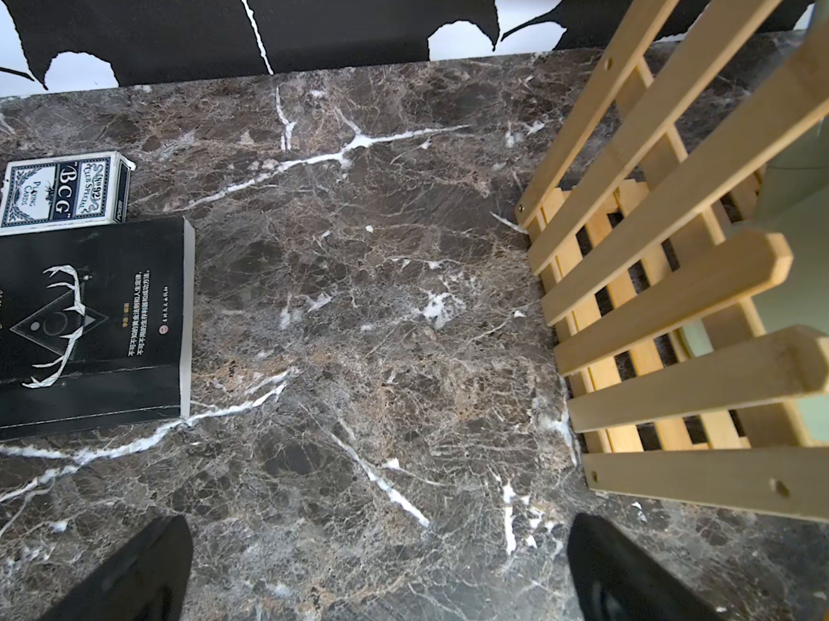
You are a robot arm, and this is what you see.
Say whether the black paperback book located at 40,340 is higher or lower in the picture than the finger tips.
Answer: higher
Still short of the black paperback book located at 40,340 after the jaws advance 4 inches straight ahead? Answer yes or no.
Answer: yes
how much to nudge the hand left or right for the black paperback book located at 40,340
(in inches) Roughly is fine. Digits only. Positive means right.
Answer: -9
